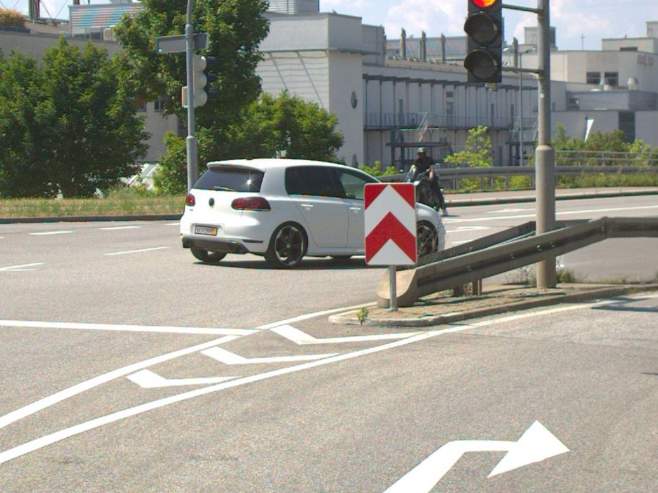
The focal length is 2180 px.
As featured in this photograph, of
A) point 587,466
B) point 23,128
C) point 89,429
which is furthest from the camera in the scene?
point 23,128

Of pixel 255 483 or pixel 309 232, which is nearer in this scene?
pixel 255 483

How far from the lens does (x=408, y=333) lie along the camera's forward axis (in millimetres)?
18751

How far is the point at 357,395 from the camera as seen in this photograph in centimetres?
1431

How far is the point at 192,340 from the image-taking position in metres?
17.6

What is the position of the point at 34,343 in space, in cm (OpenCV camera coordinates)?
(-232, 76, 1709)

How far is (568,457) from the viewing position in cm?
1169

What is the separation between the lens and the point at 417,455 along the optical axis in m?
11.6

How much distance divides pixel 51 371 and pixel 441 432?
3.58m

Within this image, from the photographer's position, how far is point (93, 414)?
12794 mm

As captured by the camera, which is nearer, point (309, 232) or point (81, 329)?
point (81, 329)

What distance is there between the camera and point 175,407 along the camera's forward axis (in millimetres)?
13325

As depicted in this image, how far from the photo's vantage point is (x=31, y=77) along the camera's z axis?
7846 centimetres

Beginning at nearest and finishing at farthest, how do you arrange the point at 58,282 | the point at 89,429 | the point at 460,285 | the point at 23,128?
1. the point at 89,429
2. the point at 460,285
3. the point at 58,282
4. the point at 23,128

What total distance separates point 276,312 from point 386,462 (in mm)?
9332

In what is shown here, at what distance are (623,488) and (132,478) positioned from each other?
2.37 meters

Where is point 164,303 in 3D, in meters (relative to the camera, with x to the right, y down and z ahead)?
(-1.64, 0.56, 21.69)

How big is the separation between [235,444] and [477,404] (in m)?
2.69

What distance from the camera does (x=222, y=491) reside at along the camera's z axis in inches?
399

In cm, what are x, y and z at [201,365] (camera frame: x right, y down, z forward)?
(-92, 86, 1579)

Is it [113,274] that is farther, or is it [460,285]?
[113,274]

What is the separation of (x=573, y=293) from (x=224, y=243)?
6796 millimetres

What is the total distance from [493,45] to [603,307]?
372 centimetres
